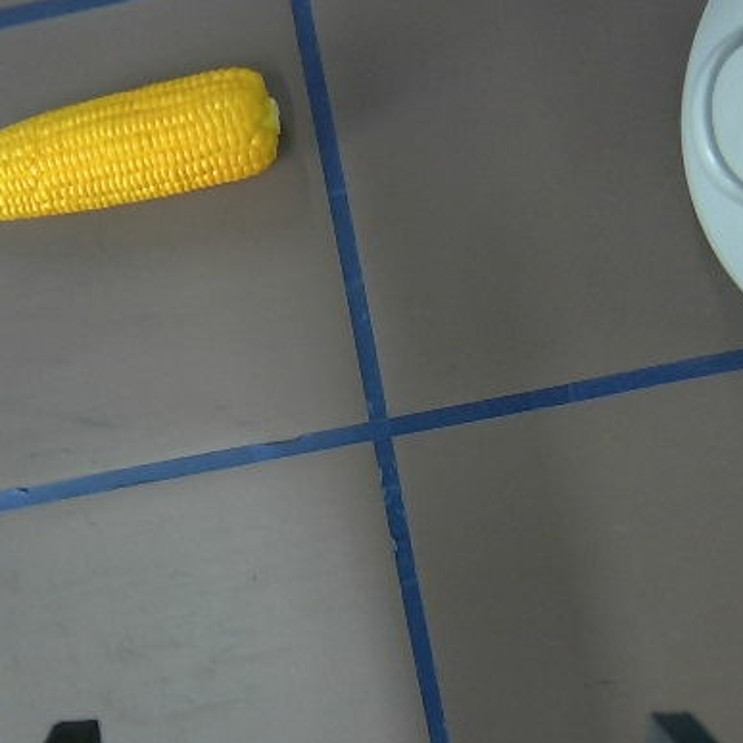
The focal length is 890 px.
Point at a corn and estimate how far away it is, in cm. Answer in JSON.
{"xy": [196, 131], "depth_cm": 40.7}
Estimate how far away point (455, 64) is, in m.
0.44
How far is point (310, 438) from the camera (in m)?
0.46
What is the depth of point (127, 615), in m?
0.47
